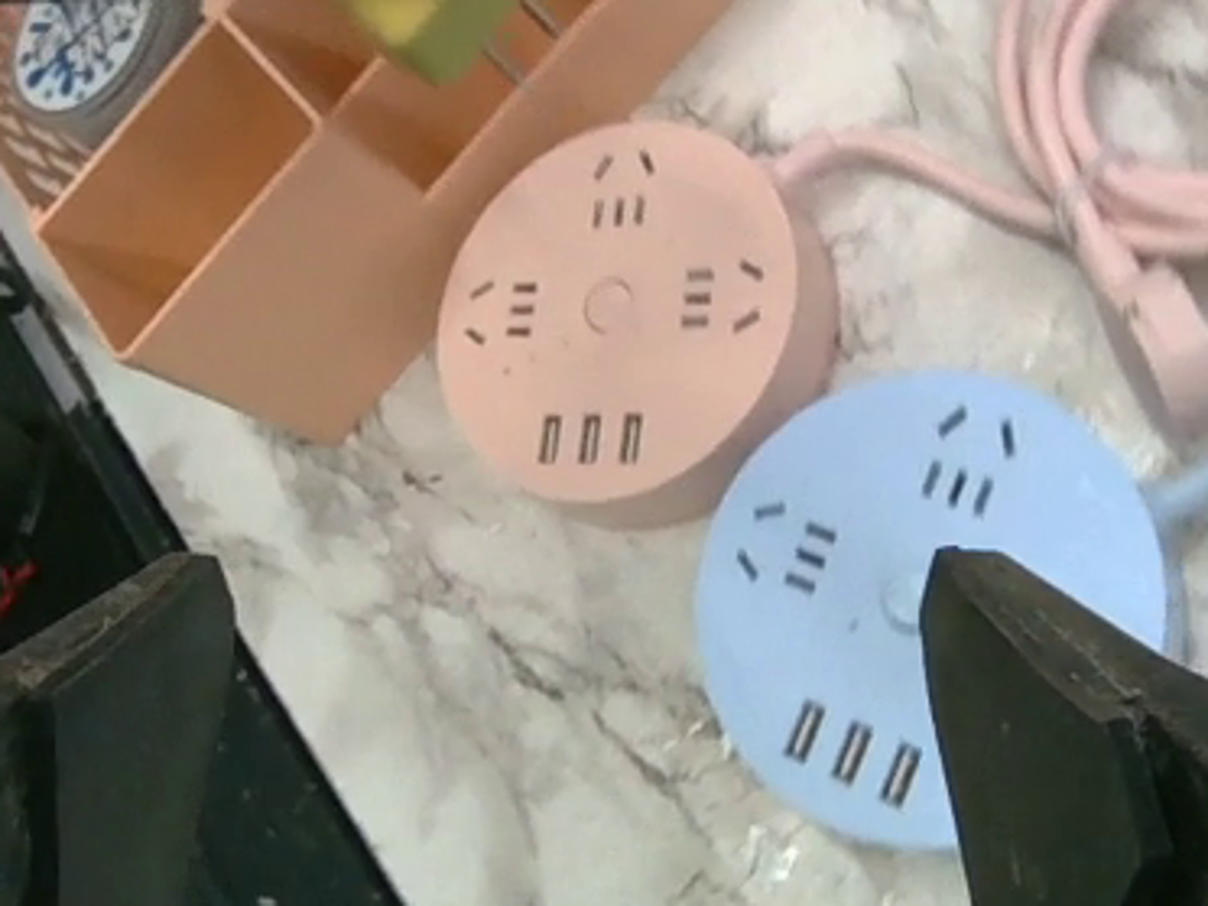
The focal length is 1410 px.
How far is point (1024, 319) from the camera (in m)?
0.352
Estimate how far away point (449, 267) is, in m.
0.421
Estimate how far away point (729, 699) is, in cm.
32.7
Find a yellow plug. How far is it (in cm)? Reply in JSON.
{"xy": [427, 14], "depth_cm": 26.7}
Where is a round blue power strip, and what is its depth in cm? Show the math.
Position in the image: (923, 462)
Opposite edges: (741, 754), (1087, 430)
Size in pixels = √((1087 - 741)² + (754 - 430)²) = 474 px
True size ≈ 10.6 cm
Distance = focal length · true size / size in pixels = 1410 · 10.6 / 474 = 31.5 cm
